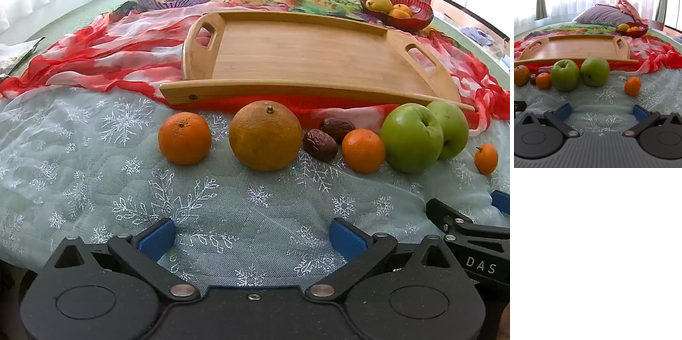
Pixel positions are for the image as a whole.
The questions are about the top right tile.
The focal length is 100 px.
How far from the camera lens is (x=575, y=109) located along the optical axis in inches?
5.66

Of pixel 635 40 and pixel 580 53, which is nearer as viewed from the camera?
pixel 580 53

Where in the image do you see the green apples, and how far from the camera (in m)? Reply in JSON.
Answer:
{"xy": [565, 74], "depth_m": 0.149}

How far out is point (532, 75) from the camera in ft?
0.592

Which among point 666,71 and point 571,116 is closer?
point 571,116

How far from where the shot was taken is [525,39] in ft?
1.607

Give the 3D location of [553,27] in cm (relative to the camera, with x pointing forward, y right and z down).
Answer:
(86.3, -51.0, -63.0)

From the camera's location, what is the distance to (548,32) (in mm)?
570

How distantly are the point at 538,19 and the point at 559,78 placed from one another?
182.4 centimetres

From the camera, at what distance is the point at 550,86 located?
0.176m

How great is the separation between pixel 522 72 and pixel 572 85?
0.420ft

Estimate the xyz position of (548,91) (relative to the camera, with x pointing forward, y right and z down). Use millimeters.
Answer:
(168, -94, 14)

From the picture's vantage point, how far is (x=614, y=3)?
116.4 cm

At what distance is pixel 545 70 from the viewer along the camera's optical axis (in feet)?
0.627

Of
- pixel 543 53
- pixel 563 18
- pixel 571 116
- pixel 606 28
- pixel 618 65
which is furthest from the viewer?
pixel 563 18

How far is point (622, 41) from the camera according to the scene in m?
0.298

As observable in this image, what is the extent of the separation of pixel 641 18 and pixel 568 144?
62.22 inches

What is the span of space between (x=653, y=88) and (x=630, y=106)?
7.3 centimetres
